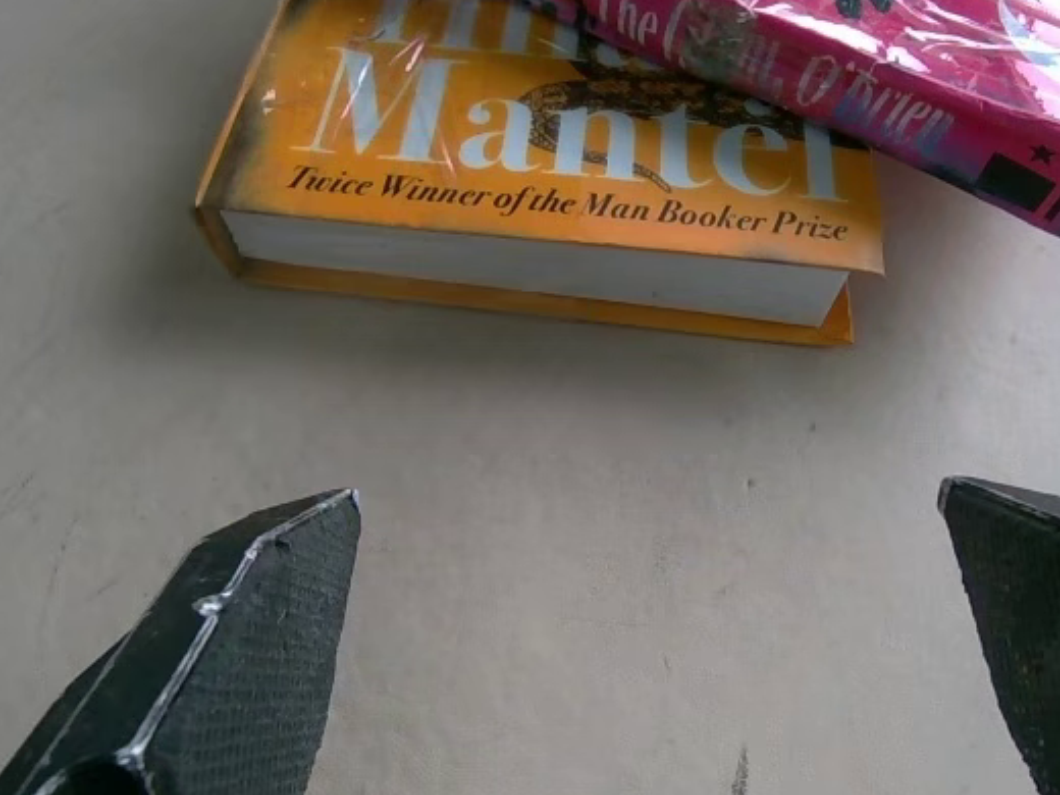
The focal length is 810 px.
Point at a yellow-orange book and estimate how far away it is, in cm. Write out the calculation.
Pixel: (431, 141)
Edge pixels: (243, 86), (851, 328)
Size in pixels = sqrt((851 - 243)^2 + (328 - 86)^2) = 654 px
Physical size ≈ 15.2 cm
Depth = focal length * physical size / size in pixels = 810 * 15.2 / 654 = 18.8 cm
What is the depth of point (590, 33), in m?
0.197
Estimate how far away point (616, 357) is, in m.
0.181
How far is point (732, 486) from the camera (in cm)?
16.7
